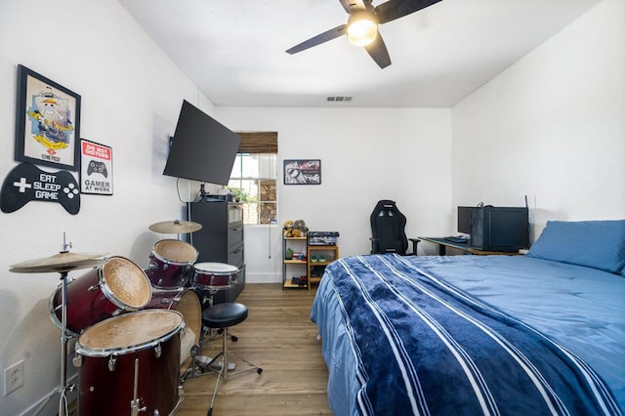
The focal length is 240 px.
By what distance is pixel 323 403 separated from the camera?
1512 millimetres

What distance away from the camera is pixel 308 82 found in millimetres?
3141

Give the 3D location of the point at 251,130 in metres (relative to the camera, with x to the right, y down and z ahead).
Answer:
(-0.99, -1.25, 3.91)

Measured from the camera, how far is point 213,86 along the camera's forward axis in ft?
10.7

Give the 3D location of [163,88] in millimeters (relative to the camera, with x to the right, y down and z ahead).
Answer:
(-1569, -1260, 2555)

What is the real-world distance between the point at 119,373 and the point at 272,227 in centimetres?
298

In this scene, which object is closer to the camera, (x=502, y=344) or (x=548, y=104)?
(x=502, y=344)

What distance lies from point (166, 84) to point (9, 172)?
180 cm

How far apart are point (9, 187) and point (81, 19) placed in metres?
1.22

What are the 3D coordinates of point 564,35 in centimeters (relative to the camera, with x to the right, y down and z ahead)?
(229, -157, 220)

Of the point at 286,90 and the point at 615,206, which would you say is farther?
the point at 286,90

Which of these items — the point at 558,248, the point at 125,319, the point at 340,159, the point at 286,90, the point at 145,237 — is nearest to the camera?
the point at 125,319

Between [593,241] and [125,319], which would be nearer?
[125,319]

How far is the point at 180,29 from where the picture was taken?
2.22m

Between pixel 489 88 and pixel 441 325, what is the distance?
3.52 metres

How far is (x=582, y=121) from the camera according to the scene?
6.82 ft

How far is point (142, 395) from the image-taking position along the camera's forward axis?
40.5 inches

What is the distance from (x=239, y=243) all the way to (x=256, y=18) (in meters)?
2.56

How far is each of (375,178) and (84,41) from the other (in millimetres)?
3533

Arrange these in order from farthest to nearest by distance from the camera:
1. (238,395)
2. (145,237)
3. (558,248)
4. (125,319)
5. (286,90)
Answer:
(286,90)
(145,237)
(558,248)
(238,395)
(125,319)

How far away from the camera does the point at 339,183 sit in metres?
3.95

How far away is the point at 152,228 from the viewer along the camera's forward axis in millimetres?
2002

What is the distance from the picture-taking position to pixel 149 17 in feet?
6.83
